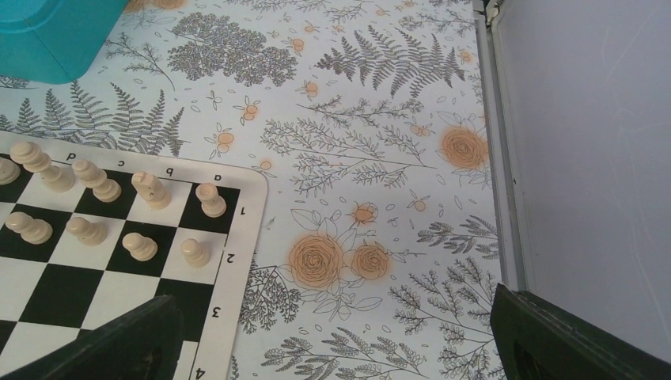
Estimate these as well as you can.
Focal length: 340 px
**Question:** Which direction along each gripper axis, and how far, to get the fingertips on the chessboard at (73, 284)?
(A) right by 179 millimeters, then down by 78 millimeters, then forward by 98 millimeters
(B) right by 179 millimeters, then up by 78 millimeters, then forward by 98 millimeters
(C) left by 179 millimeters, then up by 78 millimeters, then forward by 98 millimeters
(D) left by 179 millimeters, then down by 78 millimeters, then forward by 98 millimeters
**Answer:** D

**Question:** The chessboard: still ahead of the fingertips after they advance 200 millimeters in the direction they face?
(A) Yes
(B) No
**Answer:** B

